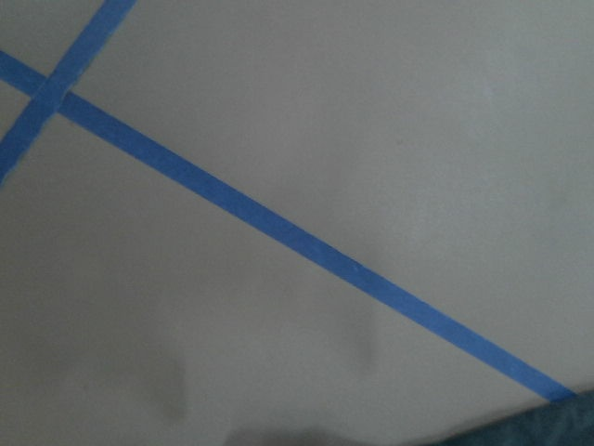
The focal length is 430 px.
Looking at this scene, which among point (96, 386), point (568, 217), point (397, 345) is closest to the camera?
point (96, 386)

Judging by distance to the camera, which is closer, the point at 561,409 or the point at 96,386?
the point at 96,386

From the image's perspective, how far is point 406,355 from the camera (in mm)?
189

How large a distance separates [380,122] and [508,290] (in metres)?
0.100

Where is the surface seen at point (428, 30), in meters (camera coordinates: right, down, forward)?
(0.064, -0.096, 0.211)

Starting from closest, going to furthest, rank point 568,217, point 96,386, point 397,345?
point 96,386 → point 397,345 → point 568,217

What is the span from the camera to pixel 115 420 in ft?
0.526

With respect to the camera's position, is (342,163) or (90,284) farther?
(342,163)

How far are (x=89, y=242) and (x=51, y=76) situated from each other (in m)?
0.067

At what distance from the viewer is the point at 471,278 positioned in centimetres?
20.1

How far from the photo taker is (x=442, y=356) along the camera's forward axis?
0.634ft

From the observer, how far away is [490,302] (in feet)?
0.662

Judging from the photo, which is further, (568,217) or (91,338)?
(568,217)

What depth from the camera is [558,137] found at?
222 mm

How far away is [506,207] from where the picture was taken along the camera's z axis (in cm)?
21.0

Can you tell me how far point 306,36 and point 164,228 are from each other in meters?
0.106

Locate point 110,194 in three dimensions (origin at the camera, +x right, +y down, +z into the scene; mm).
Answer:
(-73, -12, 169)

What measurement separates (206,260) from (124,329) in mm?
40

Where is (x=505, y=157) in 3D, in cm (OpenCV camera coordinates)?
(10.3, -3.4, 21.3)

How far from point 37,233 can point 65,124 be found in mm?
44

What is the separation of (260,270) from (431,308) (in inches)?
3.12

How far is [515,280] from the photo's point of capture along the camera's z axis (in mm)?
206

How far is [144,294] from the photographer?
0.168 meters
